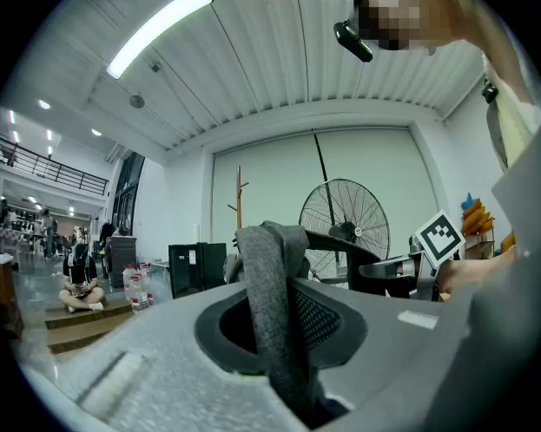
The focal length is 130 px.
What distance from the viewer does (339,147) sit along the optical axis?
161.0 cm

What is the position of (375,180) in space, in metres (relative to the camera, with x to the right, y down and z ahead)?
(1.396, -0.469, 1.433)

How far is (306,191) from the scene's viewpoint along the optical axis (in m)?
1.648

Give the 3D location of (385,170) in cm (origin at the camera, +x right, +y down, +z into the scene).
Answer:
(158.0, -63.2, 140.6)

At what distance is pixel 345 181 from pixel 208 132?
87.10 inches

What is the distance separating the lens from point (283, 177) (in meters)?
1.747

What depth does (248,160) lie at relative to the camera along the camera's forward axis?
6.293ft

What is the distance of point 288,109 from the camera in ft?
5.189

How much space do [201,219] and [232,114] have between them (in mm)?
1659

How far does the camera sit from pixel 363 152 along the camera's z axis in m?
1.514

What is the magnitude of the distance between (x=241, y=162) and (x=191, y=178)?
87.6 centimetres

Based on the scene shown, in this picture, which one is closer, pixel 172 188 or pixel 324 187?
pixel 324 187

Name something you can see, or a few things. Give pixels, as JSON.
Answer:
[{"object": "seated person", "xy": [82, 278]}]

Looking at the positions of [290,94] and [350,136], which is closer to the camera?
[290,94]

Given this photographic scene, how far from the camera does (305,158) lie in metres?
1.709

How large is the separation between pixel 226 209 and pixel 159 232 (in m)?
1.453

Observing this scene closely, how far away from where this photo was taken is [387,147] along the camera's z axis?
1.416 meters
